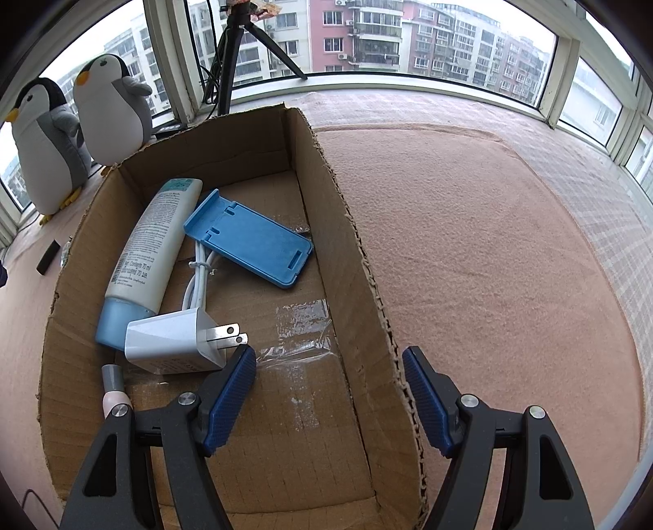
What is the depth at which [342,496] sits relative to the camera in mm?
87

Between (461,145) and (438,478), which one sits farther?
(461,145)

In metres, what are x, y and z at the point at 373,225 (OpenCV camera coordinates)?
(0.032, -0.041, 0.172)

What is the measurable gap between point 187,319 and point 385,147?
0.23 metres

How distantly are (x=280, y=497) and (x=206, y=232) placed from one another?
151mm

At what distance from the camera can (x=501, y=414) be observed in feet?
0.20

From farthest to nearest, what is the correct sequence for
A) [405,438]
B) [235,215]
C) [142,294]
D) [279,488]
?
1. [235,215]
2. [142,294]
3. [279,488]
4. [405,438]

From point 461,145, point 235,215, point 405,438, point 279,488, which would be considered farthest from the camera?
point 461,145

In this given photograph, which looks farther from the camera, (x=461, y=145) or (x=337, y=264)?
(x=461, y=145)

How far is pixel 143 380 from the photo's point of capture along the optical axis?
11.3 centimetres

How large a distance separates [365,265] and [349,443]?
83 mm

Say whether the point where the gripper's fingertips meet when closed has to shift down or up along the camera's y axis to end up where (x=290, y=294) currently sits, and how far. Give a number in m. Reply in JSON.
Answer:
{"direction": "up", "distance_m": 0.030}

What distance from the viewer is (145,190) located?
175 mm

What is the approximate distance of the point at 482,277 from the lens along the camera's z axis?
0.15 metres

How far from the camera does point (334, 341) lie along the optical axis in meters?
0.13

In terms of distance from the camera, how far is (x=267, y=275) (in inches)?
5.44

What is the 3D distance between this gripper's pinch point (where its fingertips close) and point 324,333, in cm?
1.1

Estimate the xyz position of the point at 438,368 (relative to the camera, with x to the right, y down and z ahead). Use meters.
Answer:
(0.060, 0.046, 0.121)

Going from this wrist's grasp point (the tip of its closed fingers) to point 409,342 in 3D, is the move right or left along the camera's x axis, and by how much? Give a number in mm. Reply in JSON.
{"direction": "right", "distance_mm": 44}

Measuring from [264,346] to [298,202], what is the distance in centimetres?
10.5

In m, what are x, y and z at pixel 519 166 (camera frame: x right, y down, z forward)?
(0.244, -0.148, 0.225)

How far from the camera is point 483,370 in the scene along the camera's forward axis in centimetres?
11.8

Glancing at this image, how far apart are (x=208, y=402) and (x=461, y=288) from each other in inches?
5.90

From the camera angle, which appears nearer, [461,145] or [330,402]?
[330,402]

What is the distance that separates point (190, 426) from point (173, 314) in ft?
0.19

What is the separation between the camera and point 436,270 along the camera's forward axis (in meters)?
0.15

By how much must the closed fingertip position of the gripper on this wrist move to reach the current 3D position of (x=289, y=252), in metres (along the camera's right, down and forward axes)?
(-0.023, -0.055, 0.018)
